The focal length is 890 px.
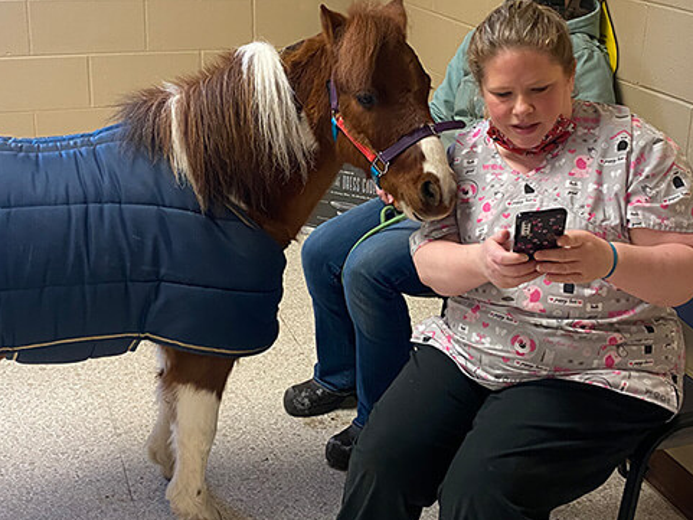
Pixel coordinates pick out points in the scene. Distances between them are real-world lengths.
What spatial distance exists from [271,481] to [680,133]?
128cm

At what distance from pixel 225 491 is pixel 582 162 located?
1.22m

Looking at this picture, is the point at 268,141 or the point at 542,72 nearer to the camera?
the point at 542,72

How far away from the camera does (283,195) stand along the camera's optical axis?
6.08 feet

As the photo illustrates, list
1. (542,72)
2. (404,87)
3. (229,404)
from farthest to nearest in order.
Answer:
(229,404), (404,87), (542,72)

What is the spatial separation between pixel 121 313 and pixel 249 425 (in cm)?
79

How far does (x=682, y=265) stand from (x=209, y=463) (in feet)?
4.45

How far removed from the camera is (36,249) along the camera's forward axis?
5.49 feet

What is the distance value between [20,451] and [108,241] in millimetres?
875

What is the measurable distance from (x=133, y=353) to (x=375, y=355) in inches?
41.0

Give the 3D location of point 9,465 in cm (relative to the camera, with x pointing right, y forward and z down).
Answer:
(-84, 225, 52)

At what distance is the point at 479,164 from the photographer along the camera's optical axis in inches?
62.2

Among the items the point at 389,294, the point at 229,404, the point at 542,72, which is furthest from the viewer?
the point at 229,404

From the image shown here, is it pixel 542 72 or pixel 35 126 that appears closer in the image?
pixel 542 72

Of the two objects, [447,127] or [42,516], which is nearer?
[447,127]

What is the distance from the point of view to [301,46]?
1801 mm

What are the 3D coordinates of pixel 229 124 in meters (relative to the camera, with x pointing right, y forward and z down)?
(-0.23, 1.77, -0.27)

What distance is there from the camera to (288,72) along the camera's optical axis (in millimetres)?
1775

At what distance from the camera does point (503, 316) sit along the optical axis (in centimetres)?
152

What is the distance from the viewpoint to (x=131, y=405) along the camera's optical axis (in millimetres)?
2532

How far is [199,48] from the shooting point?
12.7 ft

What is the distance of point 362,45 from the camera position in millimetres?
1652

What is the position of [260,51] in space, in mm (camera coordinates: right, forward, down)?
(-171, 1775, -413)
